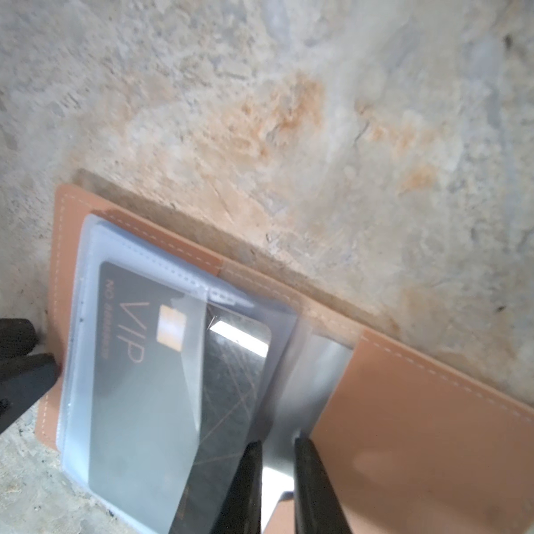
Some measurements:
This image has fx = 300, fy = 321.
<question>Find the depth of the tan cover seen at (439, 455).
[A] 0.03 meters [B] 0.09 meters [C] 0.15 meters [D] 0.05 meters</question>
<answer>B</answer>
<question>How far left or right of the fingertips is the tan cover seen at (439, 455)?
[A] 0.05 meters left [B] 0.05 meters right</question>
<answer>B</answer>
